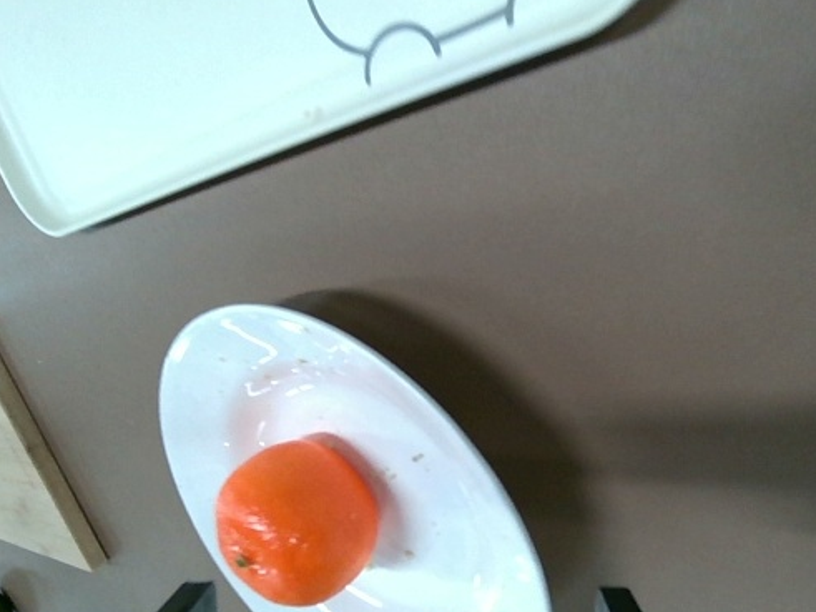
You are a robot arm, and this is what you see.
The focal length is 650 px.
1. How wide must the gripper open to fit around the orange @ (296,509)?
0.062 m
